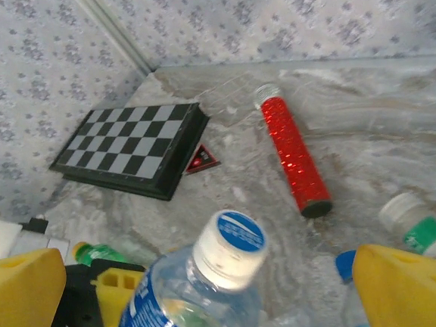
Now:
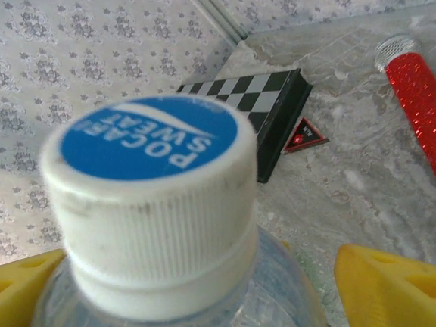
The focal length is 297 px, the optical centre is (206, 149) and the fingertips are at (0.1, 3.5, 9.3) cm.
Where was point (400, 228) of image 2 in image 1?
[270, 229]
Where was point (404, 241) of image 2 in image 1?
[272, 239]
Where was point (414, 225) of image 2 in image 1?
[278, 226]
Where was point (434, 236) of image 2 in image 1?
[291, 233]
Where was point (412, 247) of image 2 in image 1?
[276, 242]
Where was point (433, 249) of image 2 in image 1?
[290, 242]
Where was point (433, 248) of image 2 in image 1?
[290, 241]
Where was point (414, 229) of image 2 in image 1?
[278, 229]
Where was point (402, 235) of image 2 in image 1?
[270, 235]
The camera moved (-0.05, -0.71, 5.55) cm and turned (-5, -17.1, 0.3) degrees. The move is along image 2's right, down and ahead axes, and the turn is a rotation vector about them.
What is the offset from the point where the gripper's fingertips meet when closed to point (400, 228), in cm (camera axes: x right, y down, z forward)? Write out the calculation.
Same point in image 1: (270, 229)
Lens distortion: small, but the point shifts too little to triangulate reliably
Estimated depth ≈ 28.3 cm
Right of the camera ≈ 18.8 cm
Down from the camera ≈ 7.6 cm
From the fingertips = (right, down, depth) - fingertips = (18.8, 7.6, 28.3) - (0.1, 3.5, 9.3) = (18.7, 4.1, 19.0) cm
Is that point where the fingertips would close? no
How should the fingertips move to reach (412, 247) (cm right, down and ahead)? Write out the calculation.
Same point in image 1: (276, 242)
Lens distortion: small
Without the rotation = (276, 242) rotated by (5, 17.1, -0.3) degrees = (377, 223)
Shift in x = 377 - 412 = -35 px
Pixels from centre = 377 - 206 = 171 px
Depth = (focal length · move right - pixels from centre · move ahead) / shift = (297 · (-0.05) - 171 · 5.55) / (-35) = (-14.85 - 949.05) / (-35) = -963.9 / (-35) = 27.5 cm
Right of the camera ≈ 19.4 cm
Down from the camera ≈ 9.2 cm
From the fingertips = (right, down, depth) - fingertips = (19.4, 9.2, 27.5) - (0.1, 3.5, 9.3) = (19.3, 5.7, 18.2) cm
Is that point where the fingertips would close? no
